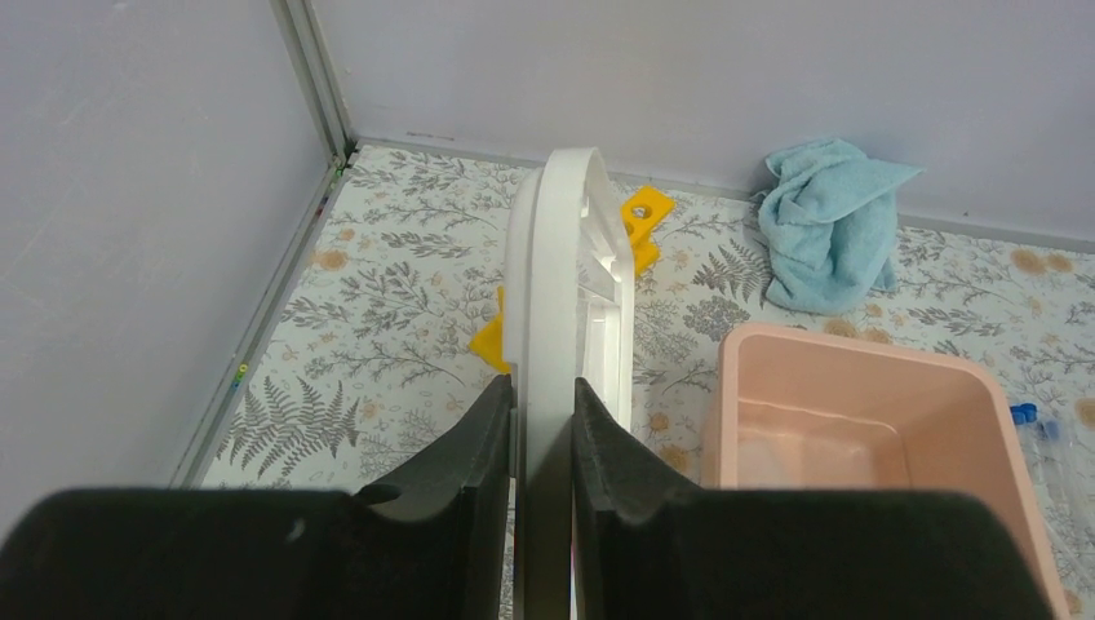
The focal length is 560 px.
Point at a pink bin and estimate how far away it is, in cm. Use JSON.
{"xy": [846, 413], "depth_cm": 50.2}
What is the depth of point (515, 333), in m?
0.125
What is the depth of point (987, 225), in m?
0.704
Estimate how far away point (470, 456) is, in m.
0.090
